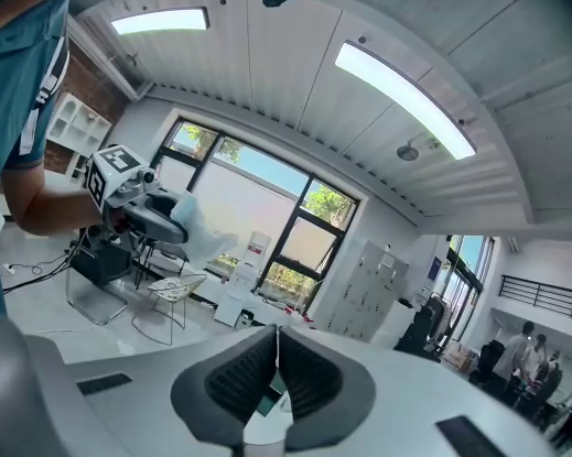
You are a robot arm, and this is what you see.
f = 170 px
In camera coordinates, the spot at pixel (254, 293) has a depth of 99.3 in.
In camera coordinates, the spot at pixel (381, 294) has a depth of 84.9 in.
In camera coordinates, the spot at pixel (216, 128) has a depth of 99.9 in.
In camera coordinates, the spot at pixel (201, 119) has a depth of 94.0 in.
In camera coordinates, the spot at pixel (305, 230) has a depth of 111.0 in.
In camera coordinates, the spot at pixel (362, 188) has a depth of 102.3 in.
